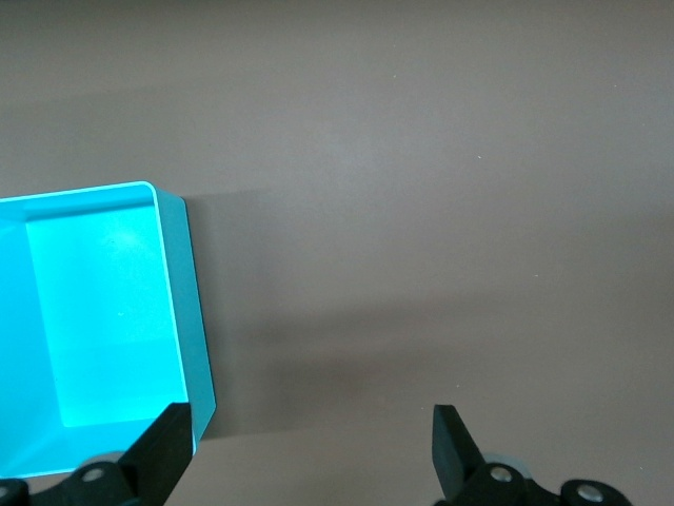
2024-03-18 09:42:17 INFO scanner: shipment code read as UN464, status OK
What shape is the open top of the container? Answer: It is roughly rectangular with rounded corners.
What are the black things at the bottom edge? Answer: They are the gripper's fingers.
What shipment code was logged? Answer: UN464
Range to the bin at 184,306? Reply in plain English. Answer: That's 489 mm.
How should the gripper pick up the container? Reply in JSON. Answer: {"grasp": "pinch one side wall at the rim", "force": "gentle", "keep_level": true}
